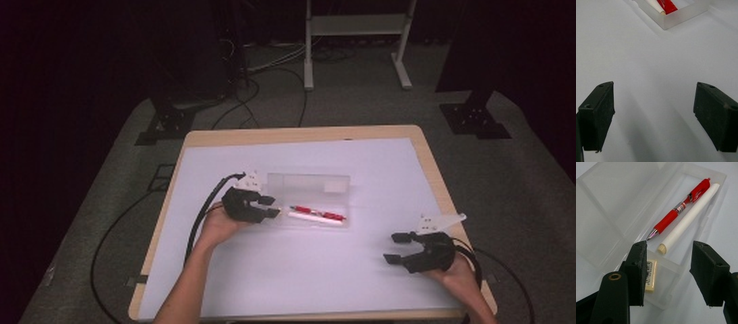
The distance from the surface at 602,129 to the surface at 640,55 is 10.4 centimetres.
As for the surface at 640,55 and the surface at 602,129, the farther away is the surface at 640,55.
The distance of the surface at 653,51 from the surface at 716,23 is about 8.4 centimetres.
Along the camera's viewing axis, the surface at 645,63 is 15.4 centimetres out.
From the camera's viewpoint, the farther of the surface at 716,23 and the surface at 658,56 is the surface at 716,23.
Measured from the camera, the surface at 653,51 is 16.3 centimetres away.
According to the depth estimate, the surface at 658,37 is 17.5 centimetres from the camera.
